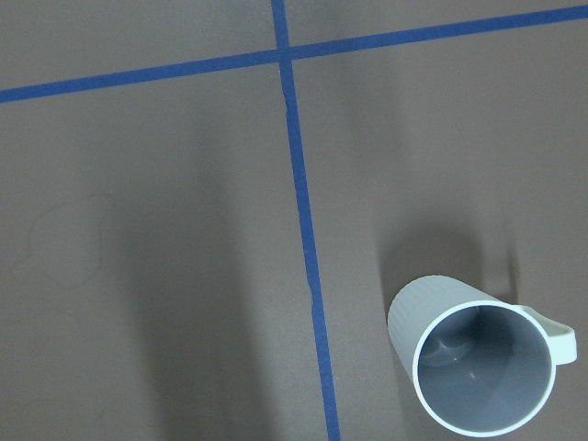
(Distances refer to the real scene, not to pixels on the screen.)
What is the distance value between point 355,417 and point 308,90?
274 mm

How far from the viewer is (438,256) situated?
0.348 metres

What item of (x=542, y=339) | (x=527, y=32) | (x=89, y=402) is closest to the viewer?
(x=542, y=339)

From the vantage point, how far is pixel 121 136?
34.6 cm

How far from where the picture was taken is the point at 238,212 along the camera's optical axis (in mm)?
349

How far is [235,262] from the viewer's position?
351mm

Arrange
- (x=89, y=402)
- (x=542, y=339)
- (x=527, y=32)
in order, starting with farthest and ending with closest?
(x=89, y=402) > (x=527, y=32) > (x=542, y=339)

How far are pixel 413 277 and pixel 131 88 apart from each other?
0.907ft

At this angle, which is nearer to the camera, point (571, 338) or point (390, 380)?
point (571, 338)

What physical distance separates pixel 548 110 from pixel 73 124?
1.257ft

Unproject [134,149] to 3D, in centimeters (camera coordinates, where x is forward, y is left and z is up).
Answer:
(34.7, 13.1, 5.7)

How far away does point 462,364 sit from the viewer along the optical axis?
34.1 cm

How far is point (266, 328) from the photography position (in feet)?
1.160

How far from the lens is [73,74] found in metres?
0.344

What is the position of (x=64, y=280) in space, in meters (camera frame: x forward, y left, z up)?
(0.354, 0.192, -0.051)

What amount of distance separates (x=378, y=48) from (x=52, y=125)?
0.271m

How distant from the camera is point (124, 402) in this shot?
0.359 m

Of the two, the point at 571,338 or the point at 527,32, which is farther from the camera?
the point at 527,32

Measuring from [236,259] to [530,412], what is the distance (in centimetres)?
22.9

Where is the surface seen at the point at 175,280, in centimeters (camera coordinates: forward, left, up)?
(35.2, 9.9, -5.1)

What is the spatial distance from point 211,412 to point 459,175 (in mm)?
285

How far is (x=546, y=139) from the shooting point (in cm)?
34.1
